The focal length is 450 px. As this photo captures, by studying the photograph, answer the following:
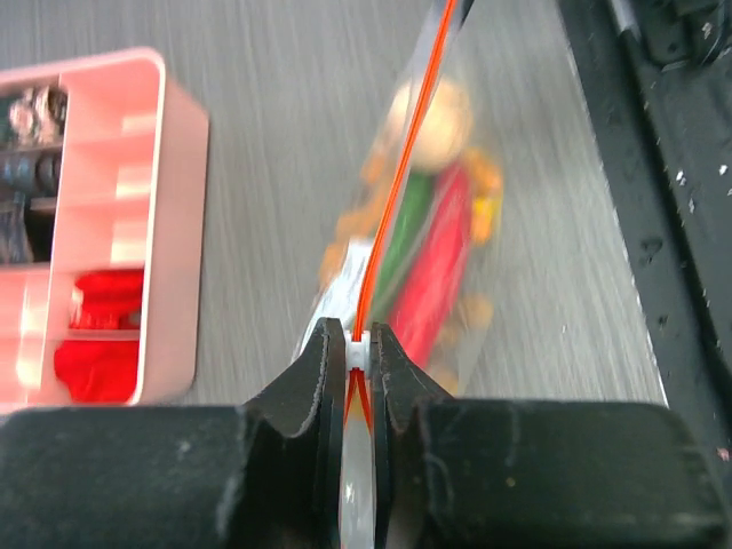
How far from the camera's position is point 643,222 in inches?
13.74

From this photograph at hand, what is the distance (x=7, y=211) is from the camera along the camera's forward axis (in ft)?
1.32

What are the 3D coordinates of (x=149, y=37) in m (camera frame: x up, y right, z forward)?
(0.265, -0.240, 0.490)

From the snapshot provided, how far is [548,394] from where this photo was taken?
0.34 metres

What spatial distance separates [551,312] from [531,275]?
0.109 feet

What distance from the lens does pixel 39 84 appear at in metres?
0.41

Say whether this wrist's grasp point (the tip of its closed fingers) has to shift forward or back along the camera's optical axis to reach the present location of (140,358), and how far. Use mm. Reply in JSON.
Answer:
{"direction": "forward", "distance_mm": 190}

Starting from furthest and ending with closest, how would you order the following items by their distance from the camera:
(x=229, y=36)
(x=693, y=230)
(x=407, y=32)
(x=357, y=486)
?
(x=229, y=36)
(x=407, y=32)
(x=357, y=486)
(x=693, y=230)

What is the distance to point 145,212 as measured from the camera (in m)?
0.43

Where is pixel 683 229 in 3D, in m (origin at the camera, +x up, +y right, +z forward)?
(0.036, 0.239, 0.335)

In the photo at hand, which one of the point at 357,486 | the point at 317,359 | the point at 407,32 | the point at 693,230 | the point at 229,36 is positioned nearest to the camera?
the point at 317,359

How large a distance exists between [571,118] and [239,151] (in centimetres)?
30.2

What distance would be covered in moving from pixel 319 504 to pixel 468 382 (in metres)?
0.31

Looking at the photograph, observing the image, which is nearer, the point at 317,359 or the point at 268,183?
the point at 317,359

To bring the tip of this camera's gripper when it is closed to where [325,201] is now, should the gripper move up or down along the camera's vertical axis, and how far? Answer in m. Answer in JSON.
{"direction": "up", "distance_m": 0.087}

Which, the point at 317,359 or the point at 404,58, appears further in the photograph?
the point at 404,58

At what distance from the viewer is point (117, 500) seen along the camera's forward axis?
3.0 cm

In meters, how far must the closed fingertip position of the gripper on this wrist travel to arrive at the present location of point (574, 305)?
0.26

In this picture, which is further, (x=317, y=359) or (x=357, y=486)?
(x=357, y=486)

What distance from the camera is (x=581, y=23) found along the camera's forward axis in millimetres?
380

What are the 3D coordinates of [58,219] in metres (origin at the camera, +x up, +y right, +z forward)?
(0.052, -0.276, 0.398)

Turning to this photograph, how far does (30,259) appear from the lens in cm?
39.8

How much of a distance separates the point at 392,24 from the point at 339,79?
7.1 cm

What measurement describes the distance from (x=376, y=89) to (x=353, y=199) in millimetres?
105

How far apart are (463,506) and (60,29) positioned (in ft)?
2.26

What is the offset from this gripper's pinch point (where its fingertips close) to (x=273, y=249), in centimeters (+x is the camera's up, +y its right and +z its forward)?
(4.3, -8.3, 26.7)

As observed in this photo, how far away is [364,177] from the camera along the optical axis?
40.0 centimetres
